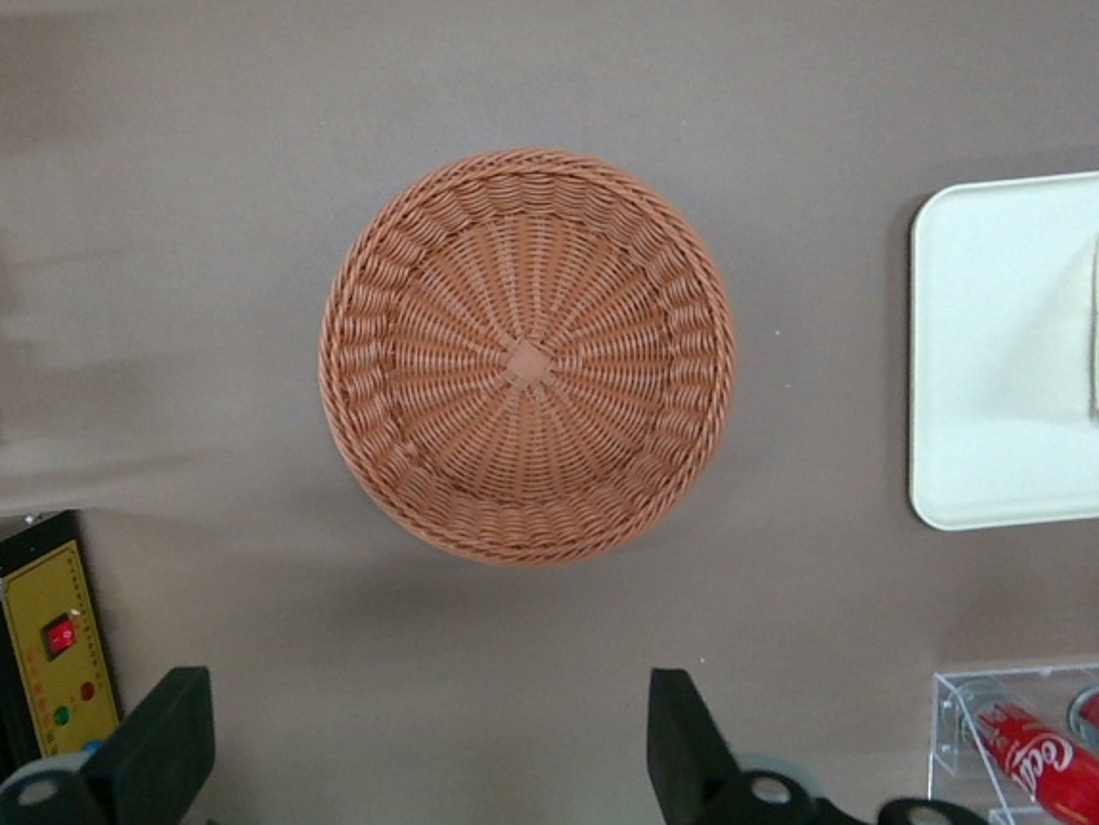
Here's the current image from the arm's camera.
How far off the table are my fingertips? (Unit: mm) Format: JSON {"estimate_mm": 430}
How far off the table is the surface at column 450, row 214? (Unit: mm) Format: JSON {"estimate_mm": 29}
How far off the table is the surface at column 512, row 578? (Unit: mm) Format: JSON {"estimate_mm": 0}
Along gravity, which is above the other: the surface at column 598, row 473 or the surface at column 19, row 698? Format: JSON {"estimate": "surface at column 19, row 698"}
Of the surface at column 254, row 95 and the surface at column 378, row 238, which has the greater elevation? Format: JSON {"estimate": "surface at column 378, row 238"}
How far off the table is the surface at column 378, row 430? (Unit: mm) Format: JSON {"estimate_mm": 31}
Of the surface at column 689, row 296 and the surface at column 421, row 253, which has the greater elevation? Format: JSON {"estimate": "surface at column 689, row 296"}
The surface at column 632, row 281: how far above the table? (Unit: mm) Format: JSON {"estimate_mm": 15}
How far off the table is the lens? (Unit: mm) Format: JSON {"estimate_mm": 582}
